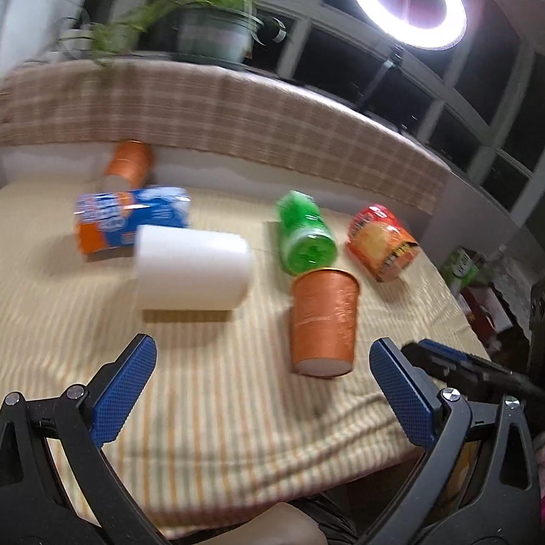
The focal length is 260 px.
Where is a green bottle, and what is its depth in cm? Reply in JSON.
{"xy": [307, 247], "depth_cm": 28.5}
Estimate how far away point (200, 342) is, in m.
0.215
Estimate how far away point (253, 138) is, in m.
0.359
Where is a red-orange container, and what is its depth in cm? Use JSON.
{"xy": [132, 163], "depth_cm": 30.3}
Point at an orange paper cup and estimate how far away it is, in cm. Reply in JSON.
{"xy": [325, 296], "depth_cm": 21.6}
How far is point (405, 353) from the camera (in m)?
0.152
